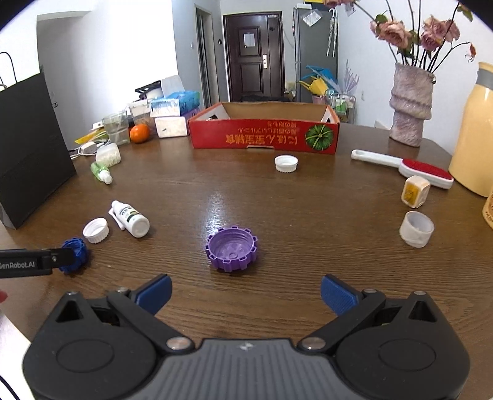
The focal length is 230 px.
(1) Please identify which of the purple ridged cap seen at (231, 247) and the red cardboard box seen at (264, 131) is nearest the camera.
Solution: The nearer one is the purple ridged cap.
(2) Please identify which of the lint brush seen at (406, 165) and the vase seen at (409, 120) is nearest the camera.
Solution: The nearer one is the lint brush.
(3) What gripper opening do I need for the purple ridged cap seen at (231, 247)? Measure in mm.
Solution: 53mm
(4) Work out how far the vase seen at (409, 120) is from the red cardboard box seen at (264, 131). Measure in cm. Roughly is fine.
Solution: My estimate is 43cm.
